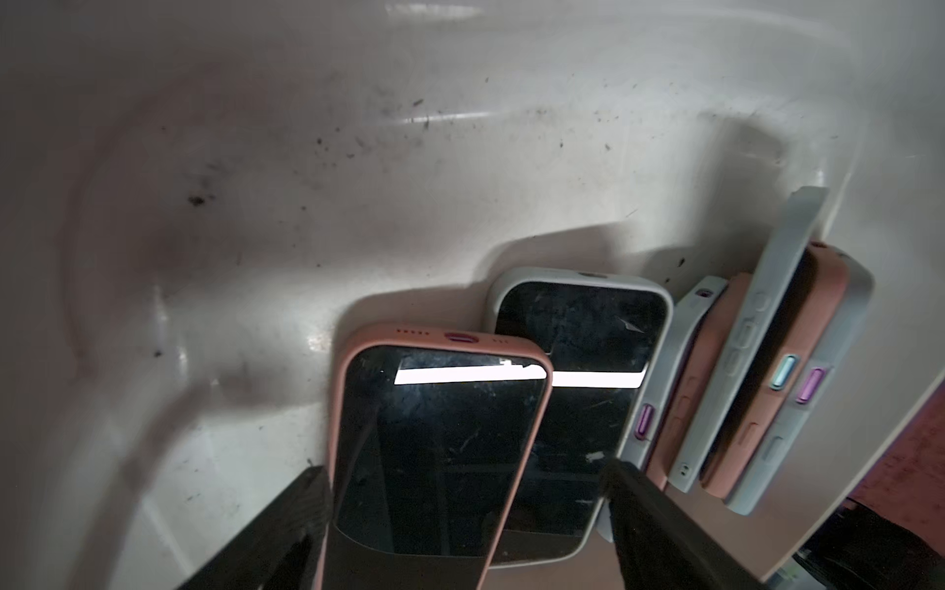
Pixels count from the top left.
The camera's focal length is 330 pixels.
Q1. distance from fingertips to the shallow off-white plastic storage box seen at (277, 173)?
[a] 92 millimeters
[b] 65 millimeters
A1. [a] 92 millimeters

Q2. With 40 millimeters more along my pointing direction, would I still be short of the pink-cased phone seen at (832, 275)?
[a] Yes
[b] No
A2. [a] Yes

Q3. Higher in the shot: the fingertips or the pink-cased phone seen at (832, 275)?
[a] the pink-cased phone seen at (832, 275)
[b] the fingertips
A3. [a] the pink-cased phone seen at (832, 275)

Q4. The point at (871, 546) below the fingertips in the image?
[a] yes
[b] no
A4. [a] yes

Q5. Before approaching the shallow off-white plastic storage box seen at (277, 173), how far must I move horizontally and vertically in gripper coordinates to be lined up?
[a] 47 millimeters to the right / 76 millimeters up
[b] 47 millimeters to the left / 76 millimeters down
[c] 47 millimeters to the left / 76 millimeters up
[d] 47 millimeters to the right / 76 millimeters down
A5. [c] 47 millimeters to the left / 76 millimeters up

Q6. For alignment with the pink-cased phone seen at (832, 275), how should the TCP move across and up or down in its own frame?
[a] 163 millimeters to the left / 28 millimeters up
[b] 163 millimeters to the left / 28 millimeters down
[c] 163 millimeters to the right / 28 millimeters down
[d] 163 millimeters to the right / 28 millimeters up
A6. [d] 163 millimeters to the right / 28 millimeters up

